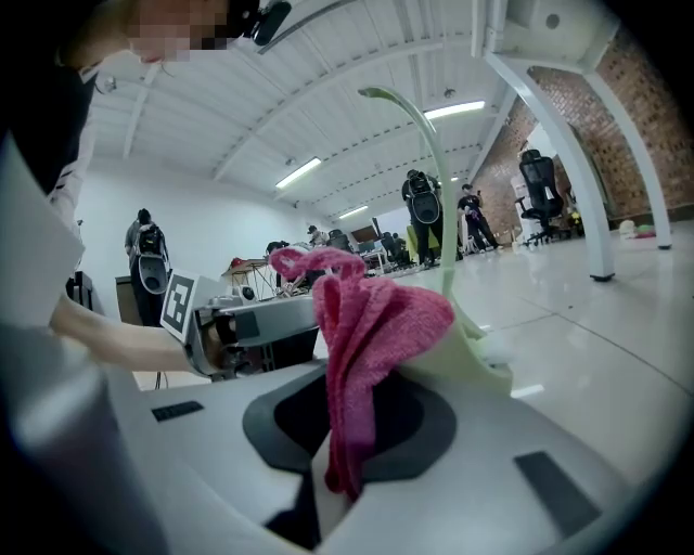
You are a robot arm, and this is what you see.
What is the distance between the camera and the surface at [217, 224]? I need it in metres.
~2.59m
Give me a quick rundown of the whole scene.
A pink cloth is held up close to the camera, with a pale green curved object behind it and someone's arm with a black-and-white marker device on the left. Behind that is a large room with a shiny tiled floor, white walls, a brick wall on the right and strip lights on the ceiling. Several people in dark clothes are standing around, some wearing gear on their backs.
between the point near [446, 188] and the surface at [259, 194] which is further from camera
The surface at [259, 194]
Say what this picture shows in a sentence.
A fisheye view of a gripper holding a crumpled pink cloth in a bright indoor room, with several people in the background.
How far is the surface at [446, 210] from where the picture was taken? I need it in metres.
~0.13m
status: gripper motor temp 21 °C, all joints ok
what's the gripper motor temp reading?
The gripper motor temp is 21 °C.
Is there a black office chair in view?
Yes, there's a black office chair on the right side.
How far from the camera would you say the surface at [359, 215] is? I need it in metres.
~6.35m
